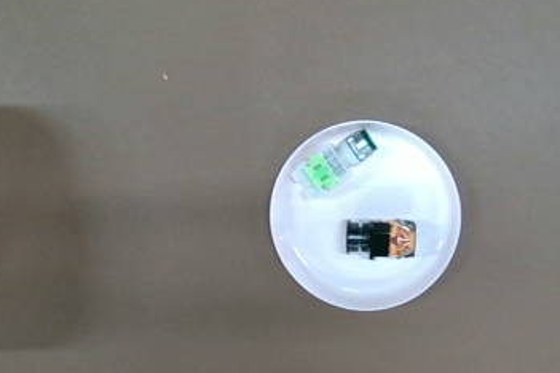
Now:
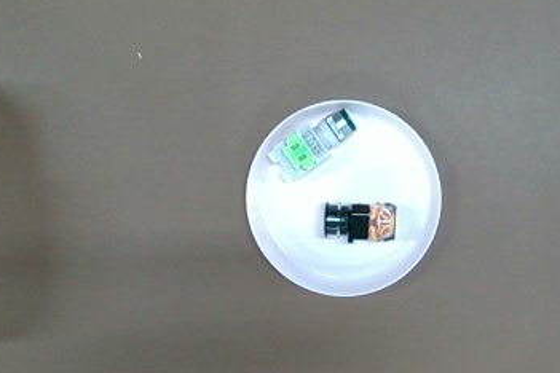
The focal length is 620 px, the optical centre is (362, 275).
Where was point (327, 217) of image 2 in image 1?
[349, 235]
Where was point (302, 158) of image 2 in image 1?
[324, 178]
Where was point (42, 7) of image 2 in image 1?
[71, 31]
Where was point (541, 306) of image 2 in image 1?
[559, 320]
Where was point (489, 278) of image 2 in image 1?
[507, 292]
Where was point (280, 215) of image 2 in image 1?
[303, 232]
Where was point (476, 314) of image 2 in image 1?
[494, 327]
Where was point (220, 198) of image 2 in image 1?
[245, 215]
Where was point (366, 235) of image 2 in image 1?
[386, 252]
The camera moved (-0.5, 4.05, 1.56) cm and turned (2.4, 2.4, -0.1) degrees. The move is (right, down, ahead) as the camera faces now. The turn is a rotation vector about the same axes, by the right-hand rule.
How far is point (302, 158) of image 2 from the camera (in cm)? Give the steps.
In image 1: (324, 178)
Lens distortion: small
Without the rotation = (324, 178) rotated by (-2.4, -2.4, 0.1) degrees = (298, 204)
Disparity in y = 204 - 158 = 46 px
Pixels from centre = 204 - 275 = -71 px
Depth = (focal length × move down - pixels from centre × move ahead) / disparity = (620 × 4.05 - (-71) × 1.56) / 46 = (2511 - (-110.76)) / 46 = 2621.76 / 46 = 57.0 cm
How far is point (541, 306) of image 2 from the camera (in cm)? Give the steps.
In image 1: (559, 320)
Lens distortion: small
Without the rotation = (559, 320) rotated by (-2.4, -2.4, 0.1) degrees = (531, 346)
Disparity in y = 346 - 306 = 40 px
Pixels from centre = 346 - 275 = 71 px
Depth = (focal length × move down - pixels from centre × move ahead) / disparity = (620 × 4.05 - 71 × 1.56) / 40 = (2511 - 110.76) / 40 = 2400.24 / 40 = 60.0 cm
